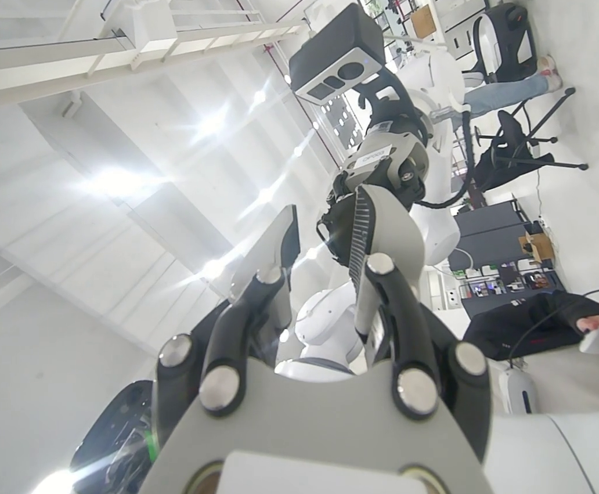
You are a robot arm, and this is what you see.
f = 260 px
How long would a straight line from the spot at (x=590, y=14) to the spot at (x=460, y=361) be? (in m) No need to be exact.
approximately 2.30 meters

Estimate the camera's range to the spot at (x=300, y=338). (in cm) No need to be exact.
approximately 55 centimeters

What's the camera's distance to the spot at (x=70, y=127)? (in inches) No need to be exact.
approximately 164 inches

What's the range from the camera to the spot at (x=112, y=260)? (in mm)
approximately 4551 millimeters

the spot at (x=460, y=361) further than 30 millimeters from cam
yes

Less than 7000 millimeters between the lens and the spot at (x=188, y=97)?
yes

